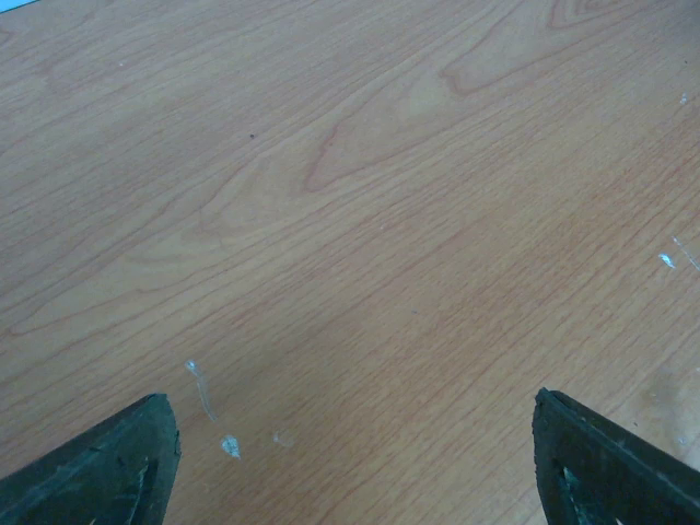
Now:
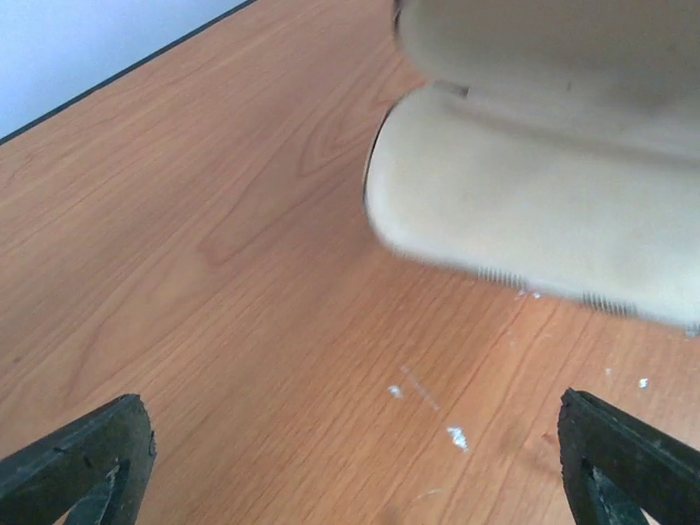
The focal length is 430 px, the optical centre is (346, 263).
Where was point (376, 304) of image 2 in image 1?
[643, 171]
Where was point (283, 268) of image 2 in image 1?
[536, 113]
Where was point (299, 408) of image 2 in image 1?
[558, 250]
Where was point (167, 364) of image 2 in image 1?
[412, 175]
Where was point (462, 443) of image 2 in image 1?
out of view
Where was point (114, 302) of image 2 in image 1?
[351, 104]
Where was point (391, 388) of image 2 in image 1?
[662, 256]
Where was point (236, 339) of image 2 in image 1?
[486, 169]
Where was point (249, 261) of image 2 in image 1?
[498, 98]
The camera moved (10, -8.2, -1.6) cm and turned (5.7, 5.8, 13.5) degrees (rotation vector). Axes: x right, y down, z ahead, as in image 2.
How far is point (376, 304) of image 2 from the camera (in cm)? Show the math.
In image 1: (643, 171)
Lens distortion: small
With the camera's turn undone = (643, 171) rotated by (-5.7, -5.8, -13.5) degrees = (556, 162)
Shift in x = 556 - 376 = 180 px
Pixels from centre = 556 - 346 = 210 px
Depth = (focal length * move right - pixels from centre * move ahead) / shift = (430 * 10 - 210 * (-1.6)) / 180 = (4300 - (-336)) / 180 = 4636 / 180 = 25.8 cm
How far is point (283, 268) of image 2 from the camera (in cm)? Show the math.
In image 1: (536, 113)
Lens distortion: small
With the camera's turn undone = (536, 113) rotated by (-5.7, -5.8, -13.5) degrees = (449, 131)
Shift in x = 449 - 283 = 166 px
Pixels from centre = 449 - 346 = 103 px
Depth = (focal length * move right - pixels from centre * move ahead) / shift = (430 * 10 - 103 * (-1.6)) / 166 = (4300 - (-164.8)) / 166 = 4464.8 / 166 = 26.9 cm
